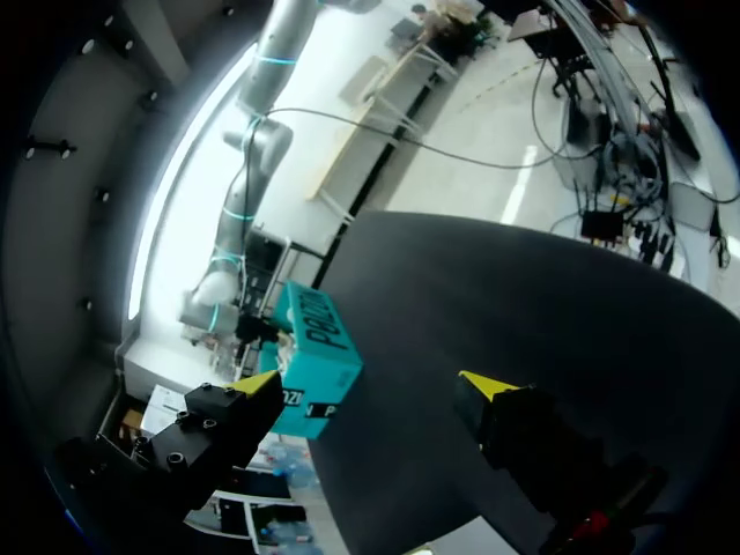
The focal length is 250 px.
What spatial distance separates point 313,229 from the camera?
3.08m

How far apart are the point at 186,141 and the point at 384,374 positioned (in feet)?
11.17

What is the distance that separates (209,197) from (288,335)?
2.68m

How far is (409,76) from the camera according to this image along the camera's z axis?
278.8 cm

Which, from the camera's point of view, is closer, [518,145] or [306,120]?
[518,145]

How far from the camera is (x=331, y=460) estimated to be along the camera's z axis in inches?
18.69

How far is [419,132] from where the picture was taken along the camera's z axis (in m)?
2.67

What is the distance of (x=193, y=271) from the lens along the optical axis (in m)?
2.60

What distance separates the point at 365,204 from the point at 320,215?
2.102 feet

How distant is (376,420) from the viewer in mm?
421

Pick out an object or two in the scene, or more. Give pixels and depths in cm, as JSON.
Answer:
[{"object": "shoebox", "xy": [313, 360], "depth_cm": 46.9}]

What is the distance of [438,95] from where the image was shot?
104.83 inches

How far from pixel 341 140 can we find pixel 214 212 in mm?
1797

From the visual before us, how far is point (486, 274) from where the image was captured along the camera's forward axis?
349 mm

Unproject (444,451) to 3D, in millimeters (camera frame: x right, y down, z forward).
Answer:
(105, 240, 278)

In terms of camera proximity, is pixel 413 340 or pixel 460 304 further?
pixel 413 340

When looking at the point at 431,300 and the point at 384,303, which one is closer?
the point at 431,300

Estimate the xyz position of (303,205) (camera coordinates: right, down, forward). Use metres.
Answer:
(-0.857, -0.997, 2.915)
